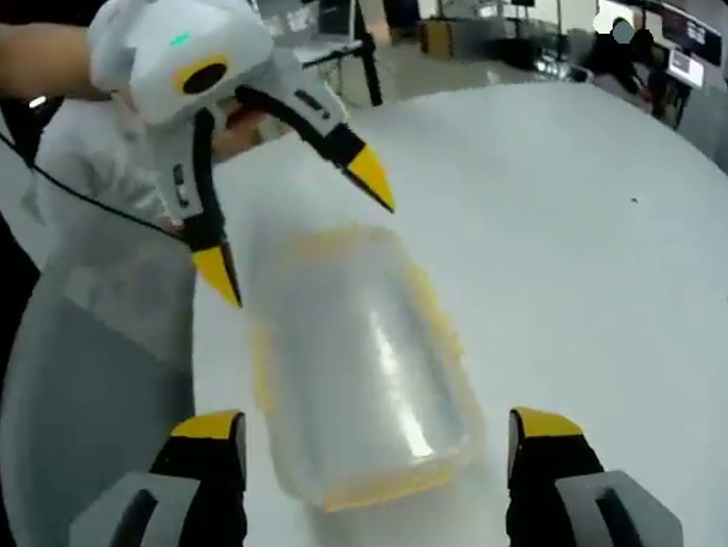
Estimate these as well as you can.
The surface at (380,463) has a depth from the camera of 7in.
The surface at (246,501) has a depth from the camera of 7in.
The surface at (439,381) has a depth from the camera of 8in.
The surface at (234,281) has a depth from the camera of 7in.
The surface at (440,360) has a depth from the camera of 9in.
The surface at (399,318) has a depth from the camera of 10in.
